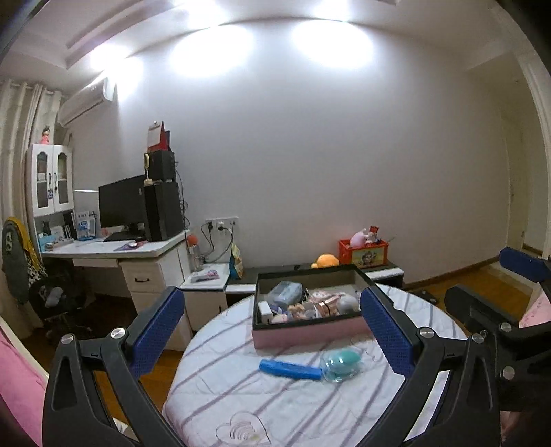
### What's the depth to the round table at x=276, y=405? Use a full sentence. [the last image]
Relative to the camera, the round table at x=276, y=405 sits at a depth of 0.7 ft.

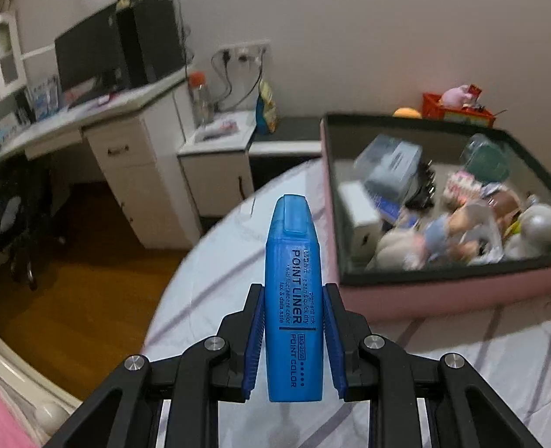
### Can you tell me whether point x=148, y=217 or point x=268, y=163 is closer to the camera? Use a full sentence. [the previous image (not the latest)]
Comparing how far point x=148, y=217 and point x=268, y=163 are from the camera, the nearer is point x=148, y=217.

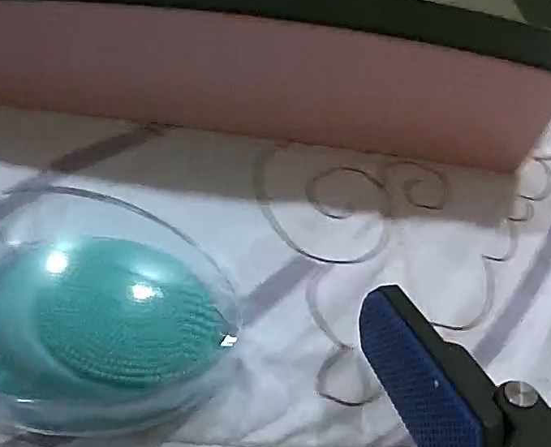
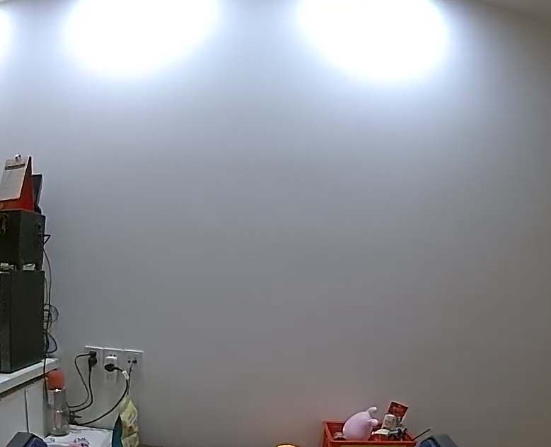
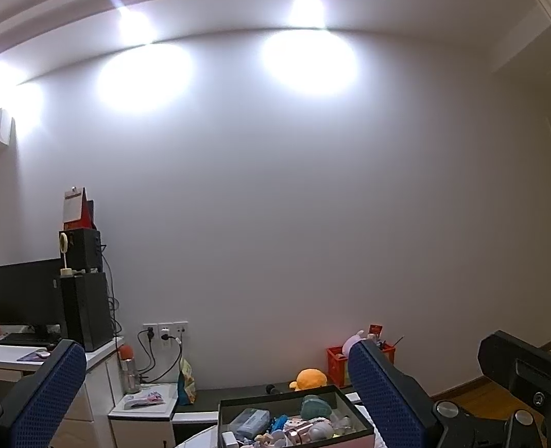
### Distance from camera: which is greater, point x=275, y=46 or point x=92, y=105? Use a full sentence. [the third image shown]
Looking at point x=275, y=46 and point x=92, y=105, the one further back is point x=92, y=105.

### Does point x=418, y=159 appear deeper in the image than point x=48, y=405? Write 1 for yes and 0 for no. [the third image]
1

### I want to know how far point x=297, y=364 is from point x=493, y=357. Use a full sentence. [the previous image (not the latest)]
A string stretched from point x=297, y=364 to point x=493, y=357 would measure 2.8 ft.

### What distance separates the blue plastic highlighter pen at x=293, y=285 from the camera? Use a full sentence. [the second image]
Measured from the camera, the blue plastic highlighter pen at x=293, y=285 is 0.4 ft away.

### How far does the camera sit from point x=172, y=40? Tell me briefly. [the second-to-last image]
The range from the camera to point x=172, y=40 is 5.9 ft.

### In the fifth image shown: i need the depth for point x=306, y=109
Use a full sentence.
Seen from the camera, point x=306, y=109 lies at a depth of 5.9 ft.

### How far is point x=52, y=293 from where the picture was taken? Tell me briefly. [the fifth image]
Point x=52, y=293 has a depth from the camera of 4.3 ft.

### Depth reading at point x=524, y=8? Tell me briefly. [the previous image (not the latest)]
The scene depth at point x=524, y=8 is 6.1 ft.

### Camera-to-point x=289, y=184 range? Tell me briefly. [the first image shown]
Point x=289, y=184 appears at a camera distance of 4.8 ft.

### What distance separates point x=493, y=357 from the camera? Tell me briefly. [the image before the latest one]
The distance between the lens and point x=493, y=357 is 5.4 ft.

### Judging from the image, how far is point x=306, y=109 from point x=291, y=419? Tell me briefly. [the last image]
Point x=306, y=109 and point x=291, y=419 are 5.4 ft apart.

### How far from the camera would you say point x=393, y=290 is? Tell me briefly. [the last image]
The photo places point x=393, y=290 at a depth of 5.7 ft.

